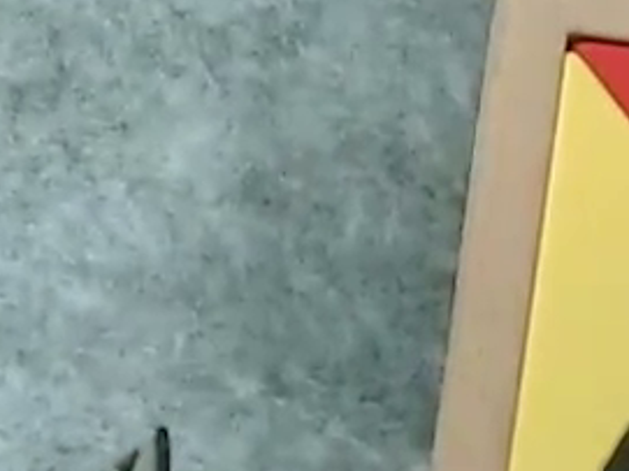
Q1. distance from the surface at (414,381) to the surface at (377,151)? I need it in centimetres.
A1. 3 centimetres

Q2. How far is the surface at (377,151) from where the picture was taken? I need it in centimetres.
A2. 15 centimetres

Q3. Depth estimate for the surface at (207,68), please. I need it in centimetres.
A3. 16 centimetres

Q4. How far off is the surface at (414,381) from whoever took this picture? I need it in centimetres.
A4. 15 centimetres

